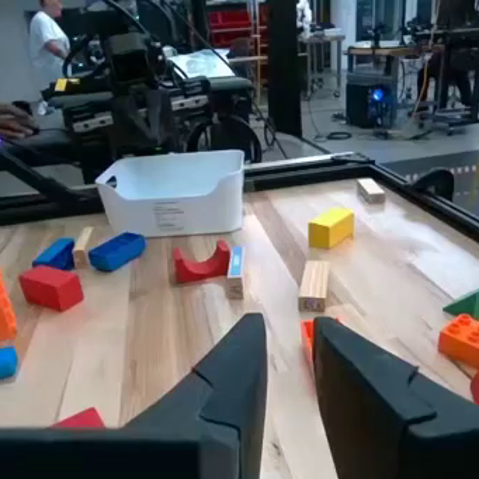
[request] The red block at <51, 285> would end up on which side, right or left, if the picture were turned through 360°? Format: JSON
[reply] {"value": "left"}
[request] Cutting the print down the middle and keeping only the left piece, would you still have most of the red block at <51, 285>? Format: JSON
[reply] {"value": "yes"}
